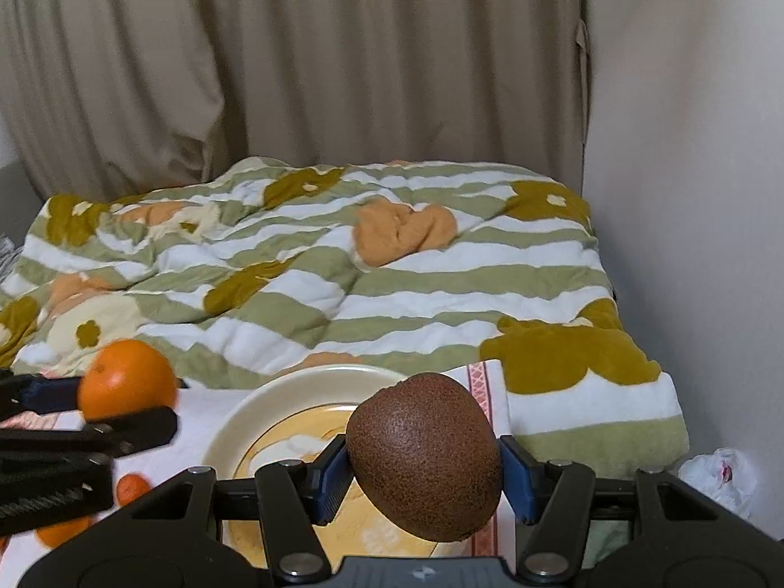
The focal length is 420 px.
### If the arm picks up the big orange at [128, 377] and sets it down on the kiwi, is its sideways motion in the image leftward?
no

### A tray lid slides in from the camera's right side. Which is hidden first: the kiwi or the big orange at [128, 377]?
the kiwi

